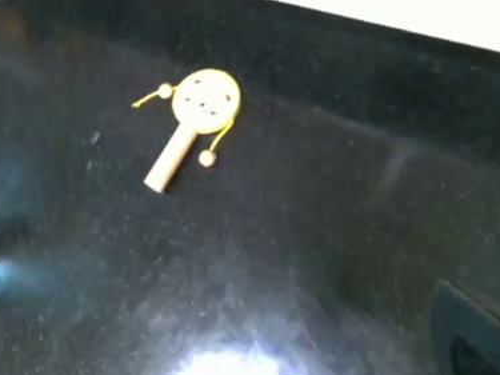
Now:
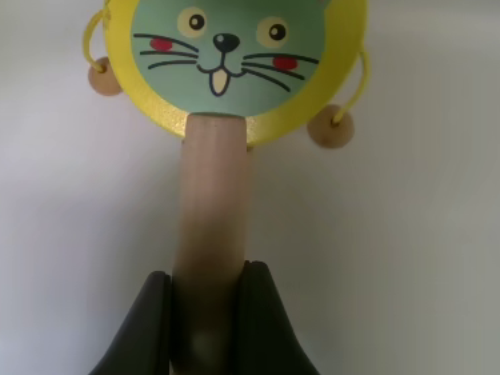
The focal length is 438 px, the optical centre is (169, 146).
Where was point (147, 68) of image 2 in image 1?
moved
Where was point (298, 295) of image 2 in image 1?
out of view
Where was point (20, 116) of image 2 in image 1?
out of view
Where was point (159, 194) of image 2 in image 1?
out of view
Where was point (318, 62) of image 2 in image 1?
moved
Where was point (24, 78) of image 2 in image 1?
out of view
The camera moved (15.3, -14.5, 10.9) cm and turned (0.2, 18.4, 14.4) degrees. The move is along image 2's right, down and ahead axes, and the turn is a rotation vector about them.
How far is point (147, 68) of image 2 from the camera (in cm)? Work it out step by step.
Match in image 1: it moved, so can't triangulate
Depth ≈ 7.8 cm
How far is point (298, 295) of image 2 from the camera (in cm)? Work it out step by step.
Match in image 1: out of view, so can't triangulate
Depth ≈ 12.5 cm
